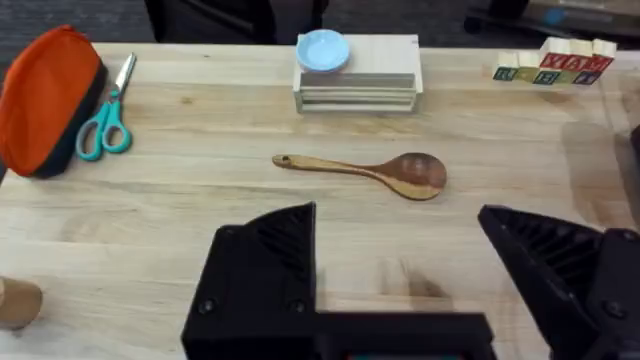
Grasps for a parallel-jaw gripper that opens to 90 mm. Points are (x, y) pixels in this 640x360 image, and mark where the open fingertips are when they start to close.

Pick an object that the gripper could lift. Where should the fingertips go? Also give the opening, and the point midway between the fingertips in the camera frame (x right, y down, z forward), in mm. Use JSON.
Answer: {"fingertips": [[369, 185], [370, 162]], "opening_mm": 37, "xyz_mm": [74, -14, 513]}

